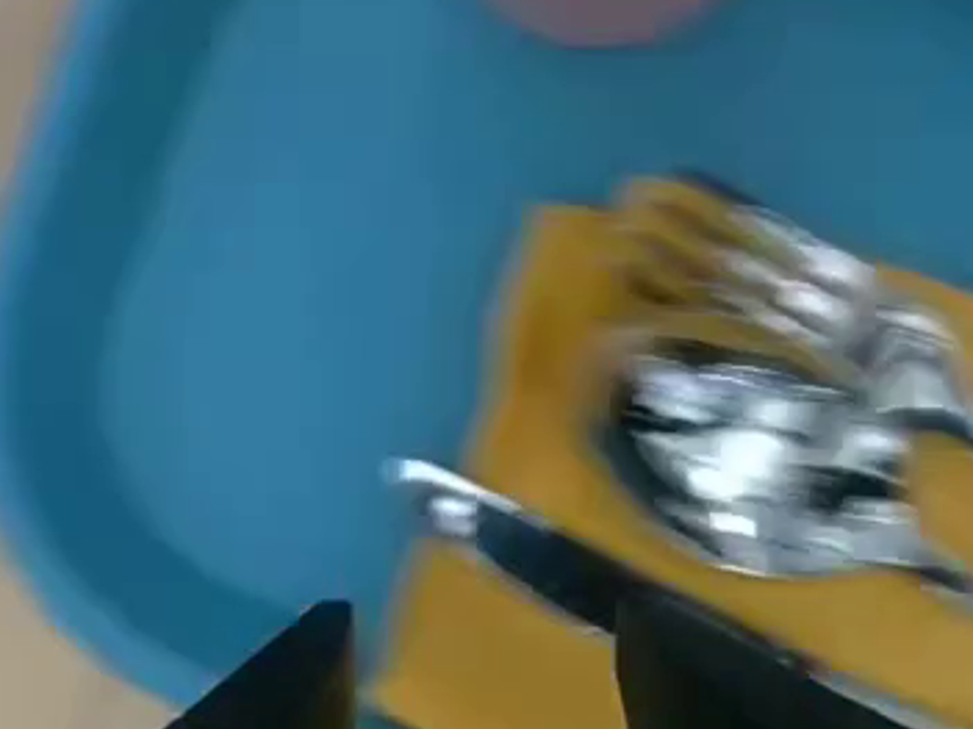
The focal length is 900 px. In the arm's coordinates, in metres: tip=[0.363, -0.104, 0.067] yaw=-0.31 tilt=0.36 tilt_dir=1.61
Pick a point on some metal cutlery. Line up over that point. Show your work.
Metal cutlery: pixel (805, 447)
Spot straight below the gripper: (492, 565)
Offset right in the image ≈ 0.056 m
Offset up in the image ≈ 0.022 m
Image right, in the arm's axes = (cos(yaw), sin(yaw)) = (cos(-0.31), sin(-0.31)) = (0.952, -0.305)
Image up, in the arm's axes = (-sin(yaw), cos(yaw)) = (0.305, 0.952)
Move = offset right × image right + offset up × image up = 0.056 × (0.952, -0.305) + 0.022 × (0.305, 0.952) = (0.060, 0.004) m
New position = tip + move = (0.363, -0.104) + (0.060, 0.004) = (0.423, -0.100) m
Length of the move = √(0.060² + 0.004²) = 0.060 m
Already lined up (within 0.02 m)? 0.060 ≥ 0.02, so no
